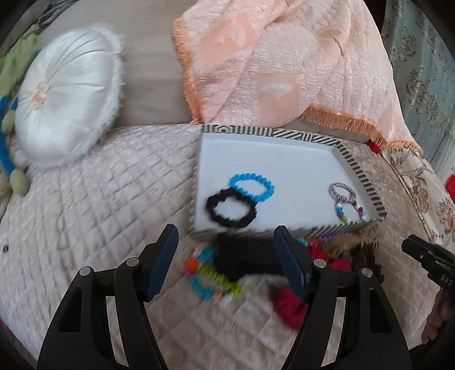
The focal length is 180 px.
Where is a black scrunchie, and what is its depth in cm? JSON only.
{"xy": [226, 193], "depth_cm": 24.3}
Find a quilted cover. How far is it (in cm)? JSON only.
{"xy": [93, 211], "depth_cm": 21.6}
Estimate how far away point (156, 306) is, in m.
0.14
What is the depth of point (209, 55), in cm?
29.6
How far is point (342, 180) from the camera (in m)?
0.30
